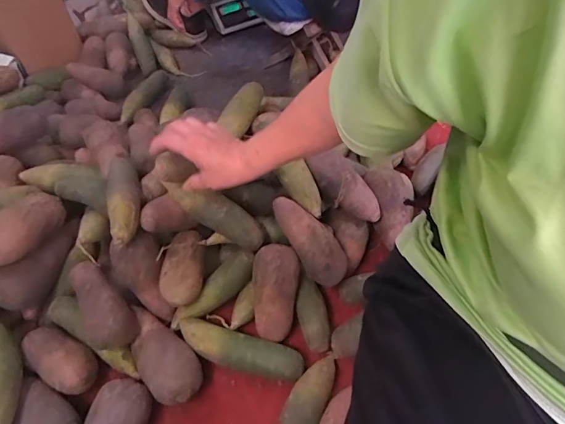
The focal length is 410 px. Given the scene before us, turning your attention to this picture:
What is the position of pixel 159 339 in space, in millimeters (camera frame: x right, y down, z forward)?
(-192, 200, 640)

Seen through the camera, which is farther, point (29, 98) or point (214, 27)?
point (214, 27)

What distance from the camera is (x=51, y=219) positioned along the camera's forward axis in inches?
26.88

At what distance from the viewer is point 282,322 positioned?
641 mm

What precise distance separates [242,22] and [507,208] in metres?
1.36

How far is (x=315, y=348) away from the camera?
63.1 centimetres

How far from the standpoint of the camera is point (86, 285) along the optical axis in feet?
2.09

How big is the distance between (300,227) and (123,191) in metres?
0.29

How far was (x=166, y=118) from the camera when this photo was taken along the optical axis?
0.99 meters

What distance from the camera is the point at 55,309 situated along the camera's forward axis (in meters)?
0.67

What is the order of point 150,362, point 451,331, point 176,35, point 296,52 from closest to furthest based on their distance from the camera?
1. point 451,331
2. point 150,362
3. point 296,52
4. point 176,35

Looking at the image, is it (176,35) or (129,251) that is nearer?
(129,251)

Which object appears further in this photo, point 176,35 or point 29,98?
point 176,35

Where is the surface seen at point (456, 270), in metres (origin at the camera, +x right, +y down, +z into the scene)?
(0.124, 0.042, 0.292)

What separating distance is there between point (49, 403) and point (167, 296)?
21.2 cm

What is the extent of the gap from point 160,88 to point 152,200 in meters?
0.61

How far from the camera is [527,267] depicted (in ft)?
0.68

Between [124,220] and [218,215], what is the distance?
0.14 m

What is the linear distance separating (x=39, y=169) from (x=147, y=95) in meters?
0.43

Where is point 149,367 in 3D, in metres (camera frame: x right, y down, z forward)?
(-0.192, 0.226, 0.592)

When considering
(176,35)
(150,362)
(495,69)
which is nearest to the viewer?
(495,69)

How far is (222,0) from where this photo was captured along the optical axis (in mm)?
1353

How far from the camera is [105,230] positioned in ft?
2.38
